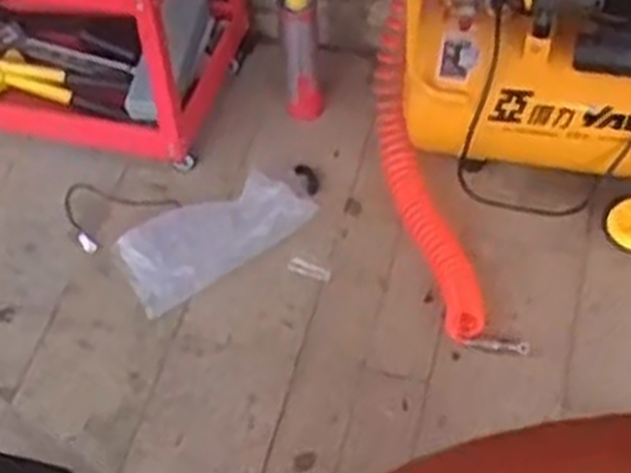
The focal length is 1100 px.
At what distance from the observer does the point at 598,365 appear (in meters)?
1.579

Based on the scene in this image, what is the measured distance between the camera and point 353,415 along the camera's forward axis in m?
1.538

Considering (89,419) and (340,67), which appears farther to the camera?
(340,67)

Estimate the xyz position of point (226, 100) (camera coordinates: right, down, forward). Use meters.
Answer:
(-0.147, -0.223, 1.843)

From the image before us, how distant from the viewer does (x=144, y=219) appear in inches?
67.43

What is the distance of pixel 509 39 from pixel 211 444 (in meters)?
0.686

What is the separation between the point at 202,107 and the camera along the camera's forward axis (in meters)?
1.781

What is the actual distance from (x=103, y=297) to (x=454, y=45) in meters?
0.623

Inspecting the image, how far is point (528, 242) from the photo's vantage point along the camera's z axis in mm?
1661

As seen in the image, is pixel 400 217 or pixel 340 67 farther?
pixel 340 67

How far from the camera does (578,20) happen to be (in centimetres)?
148.3

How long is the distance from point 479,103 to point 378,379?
1.364 ft

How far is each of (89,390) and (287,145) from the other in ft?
1.754

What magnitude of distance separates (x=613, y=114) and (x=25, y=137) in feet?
2.915

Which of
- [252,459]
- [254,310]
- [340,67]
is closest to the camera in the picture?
[252,459]

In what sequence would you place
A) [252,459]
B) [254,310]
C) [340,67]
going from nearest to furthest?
[252,459] → [254,310] → [340,67]

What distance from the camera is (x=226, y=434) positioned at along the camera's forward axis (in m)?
1.513

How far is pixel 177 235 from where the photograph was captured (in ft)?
5.445

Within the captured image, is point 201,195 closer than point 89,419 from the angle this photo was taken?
No

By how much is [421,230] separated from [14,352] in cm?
62.3

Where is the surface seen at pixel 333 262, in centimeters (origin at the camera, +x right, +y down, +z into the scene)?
(2.7, 3.9, 165.1)

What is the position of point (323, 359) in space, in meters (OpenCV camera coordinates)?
(0.012, 0.178, 1.584)

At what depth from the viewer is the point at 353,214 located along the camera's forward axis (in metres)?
1.707
